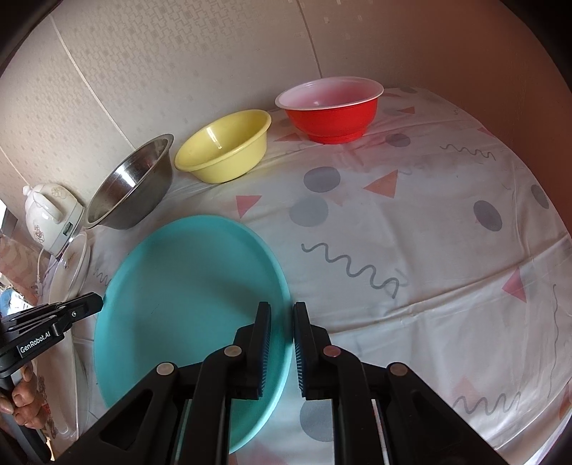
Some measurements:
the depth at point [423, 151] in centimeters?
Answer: 17.0 centimeters from the camera.
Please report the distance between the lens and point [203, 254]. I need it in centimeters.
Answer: I'd say 16.8 centimeters.
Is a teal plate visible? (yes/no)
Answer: Yes
